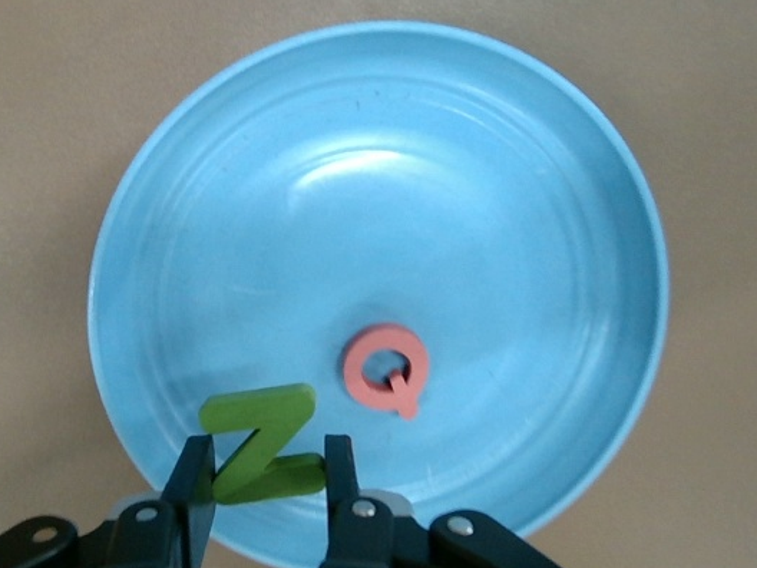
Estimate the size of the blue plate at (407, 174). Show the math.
Actual size ≈ 19.1 cm
Edge pixels: (102, 226), (667, 308)
Apparent size = √((667 − 102)² + (308 − 226)²) = 571 px
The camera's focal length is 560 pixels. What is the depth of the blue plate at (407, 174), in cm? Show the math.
Distance = focal length × actual size / apparent size = 560 × 19.1 / 571 = 18.7 cm
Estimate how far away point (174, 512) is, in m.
0.118
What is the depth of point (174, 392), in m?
0.202
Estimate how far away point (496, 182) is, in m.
0.199
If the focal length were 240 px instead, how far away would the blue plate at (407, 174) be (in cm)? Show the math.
Distance = focal length × actual size / apparent size = 240 × 19.1 / 571 = 8.0 cm
